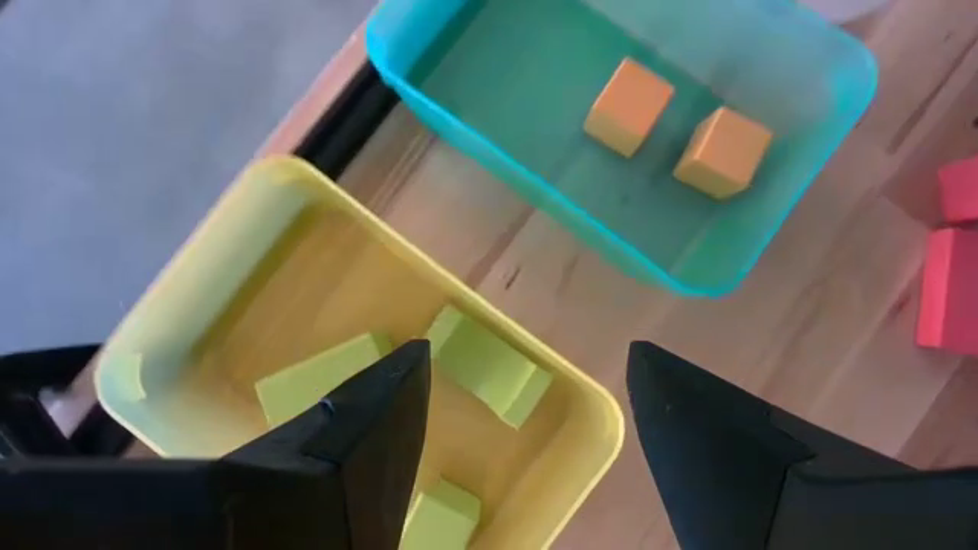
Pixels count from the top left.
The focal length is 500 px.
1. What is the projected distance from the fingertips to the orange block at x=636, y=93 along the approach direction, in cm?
15.5 cm.
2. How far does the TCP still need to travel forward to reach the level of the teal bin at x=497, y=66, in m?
0.193 m.
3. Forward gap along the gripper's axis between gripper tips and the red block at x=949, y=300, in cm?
12.8 cm.
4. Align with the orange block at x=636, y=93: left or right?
Right.
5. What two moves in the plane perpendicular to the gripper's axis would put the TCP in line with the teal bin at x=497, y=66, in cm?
0.8 cm to the left and 7.3 cm up.
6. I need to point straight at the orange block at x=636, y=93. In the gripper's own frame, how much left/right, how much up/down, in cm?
5.8 cm to the right and 5.8 cm up.
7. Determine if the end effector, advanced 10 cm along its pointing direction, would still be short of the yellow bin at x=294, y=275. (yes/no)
Yes.
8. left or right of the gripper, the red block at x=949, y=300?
Right.
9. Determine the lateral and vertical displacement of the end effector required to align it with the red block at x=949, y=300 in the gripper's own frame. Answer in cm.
21.5 cm to the right and 3.7 cm down.
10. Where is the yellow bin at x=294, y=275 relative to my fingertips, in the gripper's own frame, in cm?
11.5 cm to the left, 3.1 cm down and 14.7 cm forward.
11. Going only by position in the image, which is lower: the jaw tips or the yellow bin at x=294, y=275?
The jaw tips.
